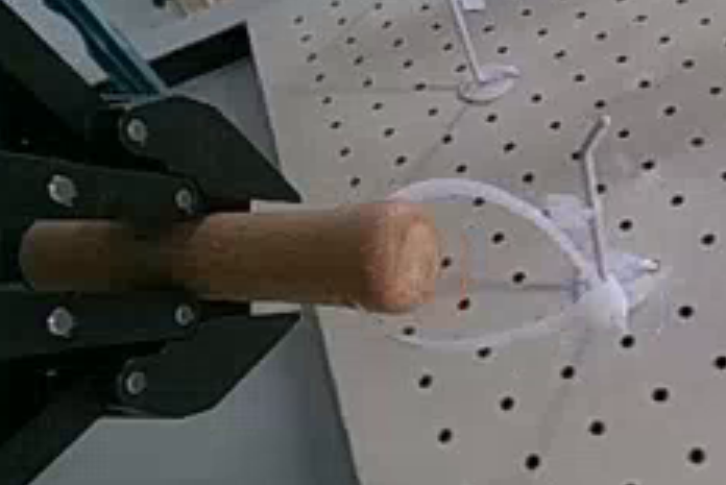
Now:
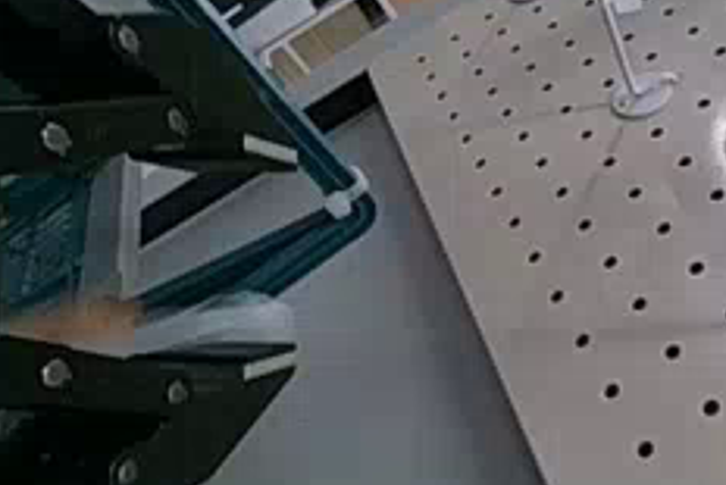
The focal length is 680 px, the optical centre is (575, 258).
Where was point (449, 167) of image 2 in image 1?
[306, 124]
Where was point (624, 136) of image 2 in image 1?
[463, 117]
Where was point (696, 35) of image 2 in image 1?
[543, 37]
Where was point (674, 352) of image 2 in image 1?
[464, 304]
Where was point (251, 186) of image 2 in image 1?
hidden
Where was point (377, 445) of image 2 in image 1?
hidden
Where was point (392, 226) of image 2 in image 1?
hidden
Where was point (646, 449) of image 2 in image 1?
[427, 381]
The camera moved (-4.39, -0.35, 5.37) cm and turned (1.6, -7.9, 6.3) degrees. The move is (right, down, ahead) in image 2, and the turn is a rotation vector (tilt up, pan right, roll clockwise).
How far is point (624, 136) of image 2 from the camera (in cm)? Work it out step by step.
Same point in image 1: (463, 117)
Lens distortion: small
With the camera's turn undone = (463, 117) rotated by (-1.6, 7.9, -6.3) degrees = (544, 146)
Parallax in x = 544 − 624 = -80 px
Pixels from centre = 544 − 575 = -31 px
Depth = (focal length × move right − pixels from centre × move ahead) ÷ parallax = (680 × (-4.39) − (-31) × 5.37) ÷ (-80) = (-2985.2 − (-166.47)) ÷ (-80) = -2818.73 ÷ (-80) = 35.2 cm
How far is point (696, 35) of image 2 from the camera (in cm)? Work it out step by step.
Same point in image 1: (543, 37)
Lens distortion: small
With the camera's turn undone = (543, 37) rotated by (-1.6, 7.9, -6.3) degrees = (614, 57)
Parallax in x = 614 − 696 = -82 px
Pixels from centre = 614 − 575 = 39 px
Depth = (focal length × move right − pixels from centre × move ahead) ÷ parallax = (680 × (-4.39) − 39 × 5.37) ÷ (-82) = (-2985.2 − 209.43) ÷ (-82) = -3194.63 ÷ (-82) = 39.0 cm
